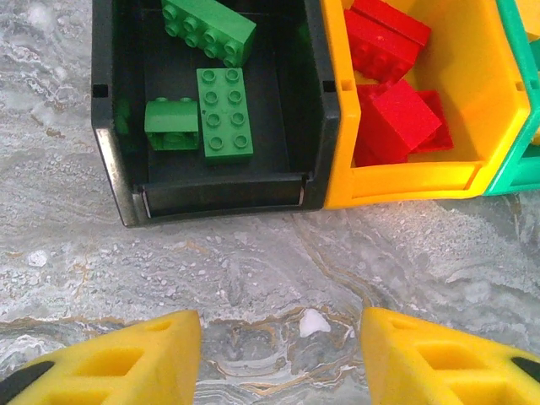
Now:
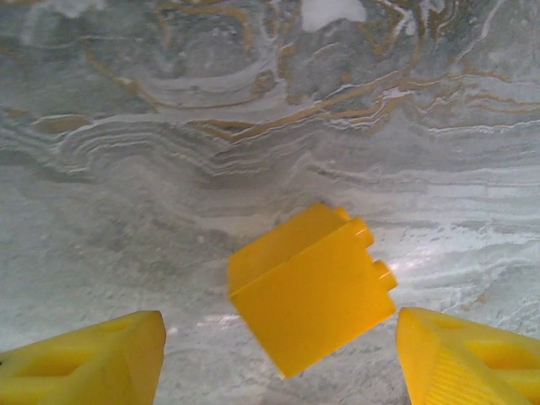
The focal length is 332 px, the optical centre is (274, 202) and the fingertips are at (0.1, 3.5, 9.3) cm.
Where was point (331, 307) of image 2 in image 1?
out of view
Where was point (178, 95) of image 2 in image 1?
[236, 370]
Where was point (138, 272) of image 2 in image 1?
out of view
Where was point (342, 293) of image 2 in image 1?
out of view
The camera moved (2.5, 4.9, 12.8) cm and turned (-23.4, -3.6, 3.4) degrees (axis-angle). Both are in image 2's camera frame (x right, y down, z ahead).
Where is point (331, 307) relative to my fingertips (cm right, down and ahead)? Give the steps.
Same point in image 1: out of view, so can't triangulate
Estimated depth ~ 9.2 cm
Right of the camera = (x - centre x) * depth / focal length = (331 - 274) * 9.2 / 332 = 1.6 cm
Down from the camera = (y - centre y) * depth / focal length = (307 - 202) * 9.2 / 332 = 2.9 cm
Offset = (right, down, depth) - fingertips = (1.6, 2.9, 9.2) - (0.1, 3.5, 9.3) = (1.5, -0.6, -0.1) cm
Between the fingers? yes
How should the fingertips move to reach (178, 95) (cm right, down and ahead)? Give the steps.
Same point in image 1: (236, 370)
Lens distortion: small
Without the rotation = (236, 370) rotated by (23.4, 3.6, -3.4) degrees = (265, 223)
Parallax in y = 223 - 95 = 128 px
Pixels from centre = 223 - 202 = 21 px
Depth = (focal length * move down - pixels from centre * move ahead) / parallax = (332 * 4.9 - 21 * 12.8) / 128 = (1626.8 - 268.8) / 128 = 1358 / 128 = 10.6 cm
Right of the camera = (x - centre x) * depth / focal length = (178 - 274) * 10.6 / 332 = -3.1 cm
Down from the camera = (y - centre y) * depth / focal length = (95 - 202) * 10.6 / 332 = -3.4 cm
Offset = (right, down, depth) - fingertips = (-3.1, -3.4, 10.6) - (0.1, 3.5, 9.3) = (-3.2, -6.9, 1.3) cm
Between the fingers? no
